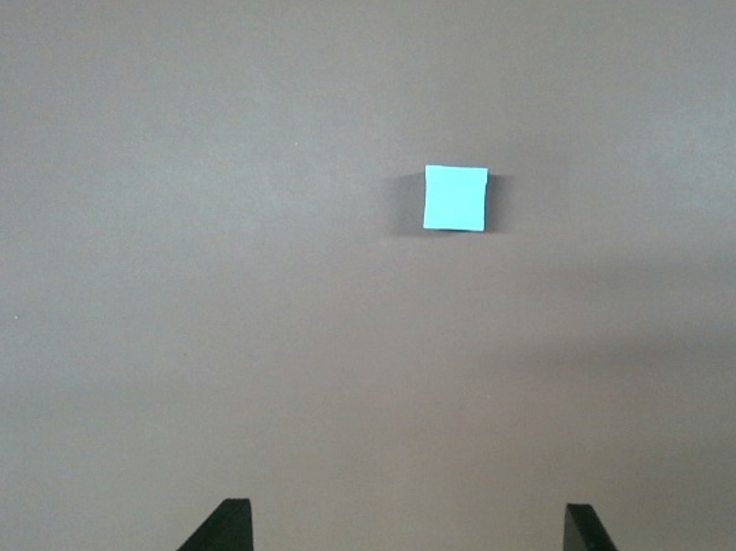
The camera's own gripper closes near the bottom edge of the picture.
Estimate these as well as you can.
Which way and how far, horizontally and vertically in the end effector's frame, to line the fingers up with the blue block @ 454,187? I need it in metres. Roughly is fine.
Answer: 0.02 metres to the right / 0.18 metres up.
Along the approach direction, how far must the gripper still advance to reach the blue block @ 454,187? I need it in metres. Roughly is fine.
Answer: Approx. 0.41 metres.
